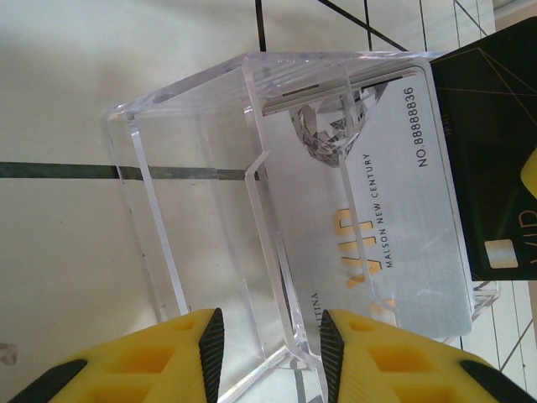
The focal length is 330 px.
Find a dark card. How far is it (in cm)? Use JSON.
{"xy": [491, 125], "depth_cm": 10.5}
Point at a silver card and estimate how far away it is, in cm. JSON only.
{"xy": [394, 210], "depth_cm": 10.7}
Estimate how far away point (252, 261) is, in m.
0.131
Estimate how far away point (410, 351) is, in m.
0.068
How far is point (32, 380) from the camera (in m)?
0.081
